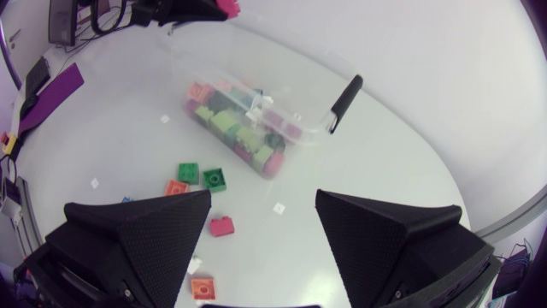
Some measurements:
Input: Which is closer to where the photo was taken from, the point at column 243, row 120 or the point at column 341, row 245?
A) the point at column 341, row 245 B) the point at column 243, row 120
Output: A) the point at column 341, row 245
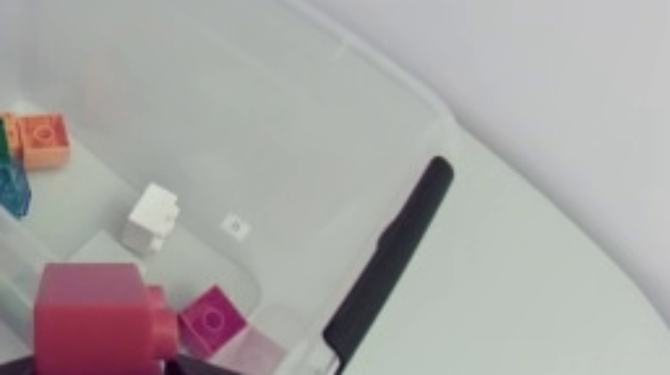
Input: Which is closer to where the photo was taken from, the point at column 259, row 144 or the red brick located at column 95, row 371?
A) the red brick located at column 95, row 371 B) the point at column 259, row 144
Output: A) the red brick located at column 95, row 371
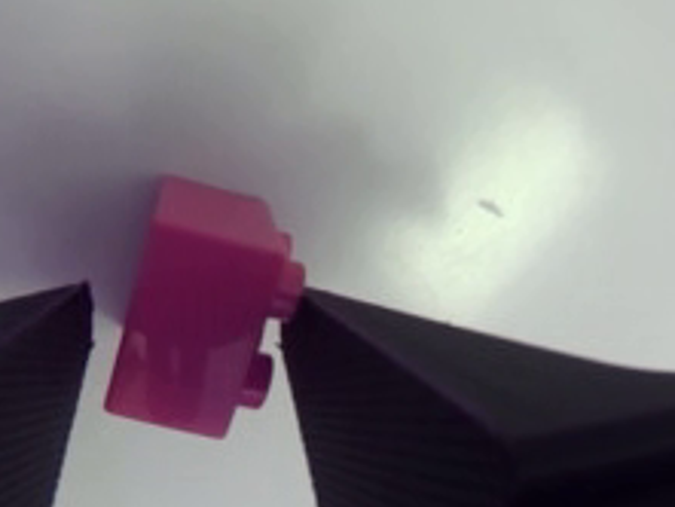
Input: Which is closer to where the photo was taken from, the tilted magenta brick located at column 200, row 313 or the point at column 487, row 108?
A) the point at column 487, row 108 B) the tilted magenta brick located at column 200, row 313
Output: B) the tilted magenta brick located at column 200, row 313
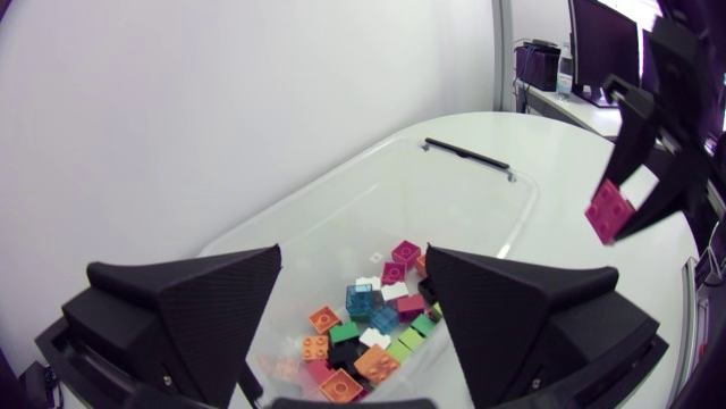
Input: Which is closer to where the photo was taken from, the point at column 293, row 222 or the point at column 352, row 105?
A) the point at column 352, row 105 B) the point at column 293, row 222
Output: B) the point at column 293, row 222
